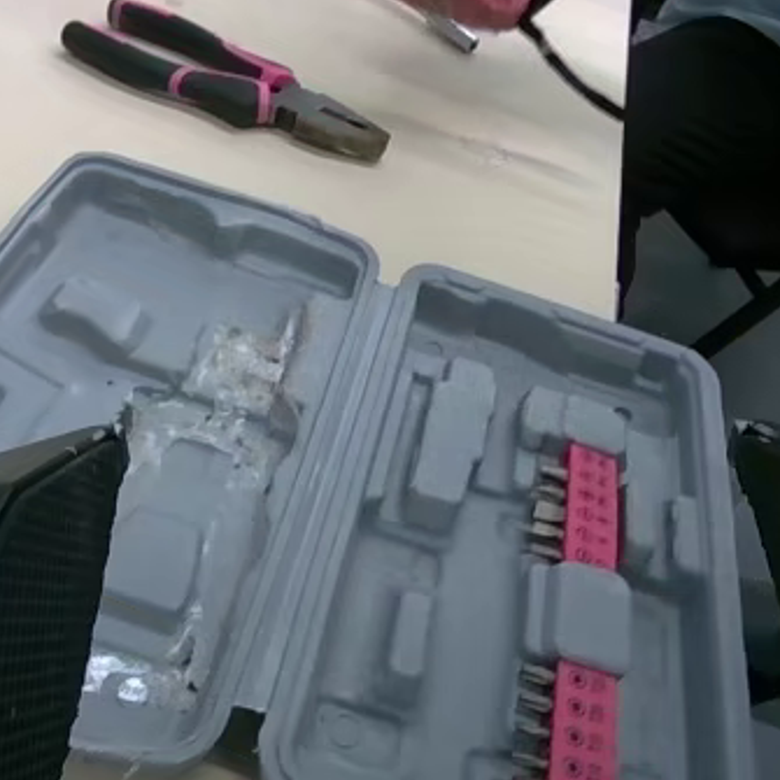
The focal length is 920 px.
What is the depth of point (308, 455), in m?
0.279
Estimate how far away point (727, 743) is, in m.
0.235
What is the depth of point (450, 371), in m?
0.308
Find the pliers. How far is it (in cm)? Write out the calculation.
Location: (236, 87)
Opposite edges: (74, 21), (388, 139)
Apparent size = √((388 − 74)² + (139 − 21)²) = 335 px
Physical size ≈ 15.4 cm
Distance from the camera = focal length × physical size ÷ apparent size = 920 × 15.4 ÷ 335 = 42.3 cm
